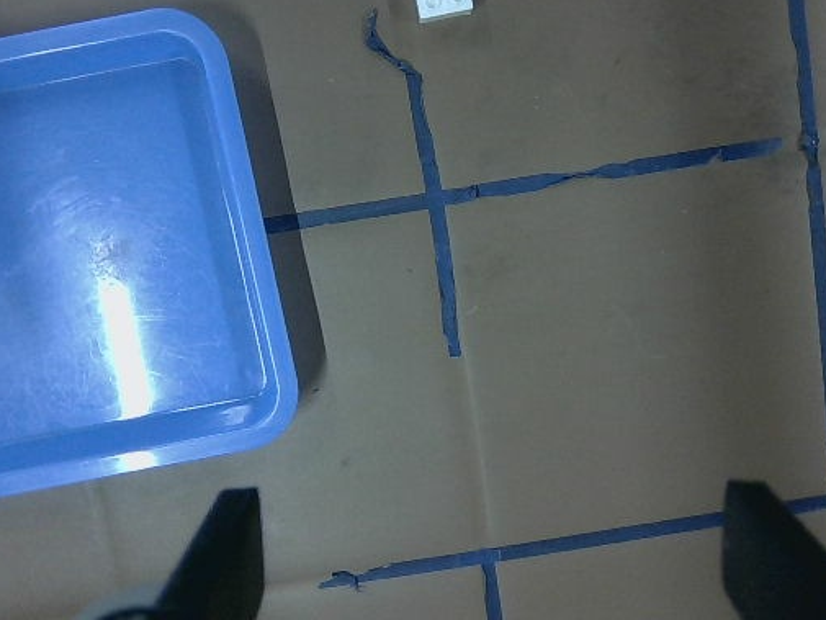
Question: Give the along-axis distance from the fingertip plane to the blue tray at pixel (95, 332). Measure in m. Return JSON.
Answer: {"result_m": 0.313}

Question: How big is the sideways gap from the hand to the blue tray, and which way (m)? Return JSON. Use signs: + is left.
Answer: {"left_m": 0.224}

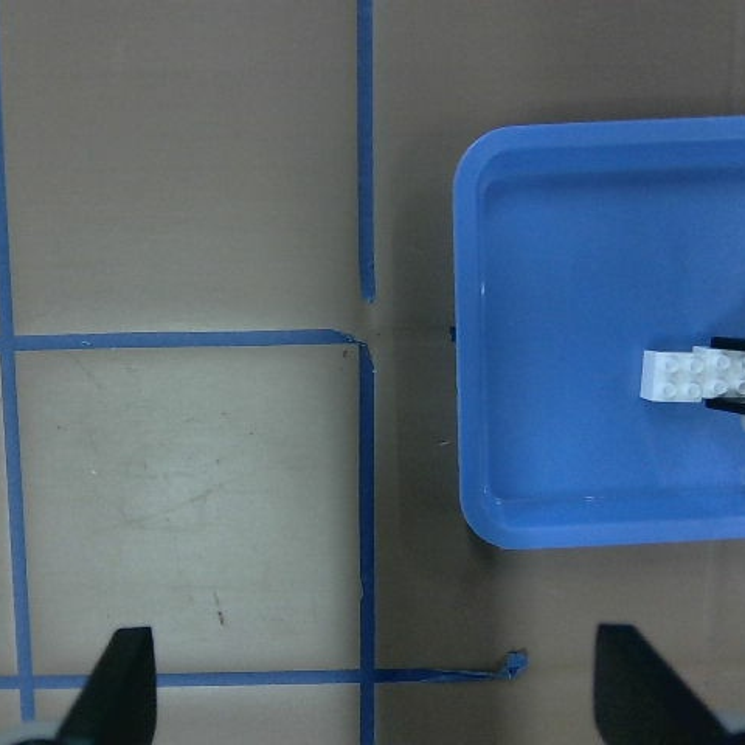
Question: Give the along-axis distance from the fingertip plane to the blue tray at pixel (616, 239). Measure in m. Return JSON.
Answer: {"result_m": 0.329}

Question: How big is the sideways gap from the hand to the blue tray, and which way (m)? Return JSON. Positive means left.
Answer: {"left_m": -0.179}

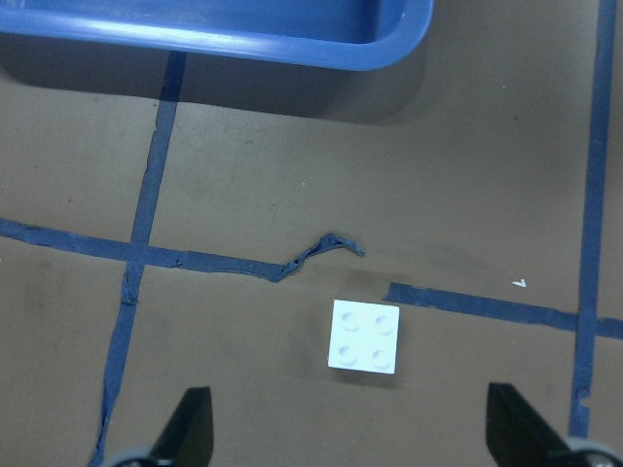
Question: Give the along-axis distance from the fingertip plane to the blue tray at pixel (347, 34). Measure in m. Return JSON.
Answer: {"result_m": 0.115}

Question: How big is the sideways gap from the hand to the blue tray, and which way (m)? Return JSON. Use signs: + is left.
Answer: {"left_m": -0.007}

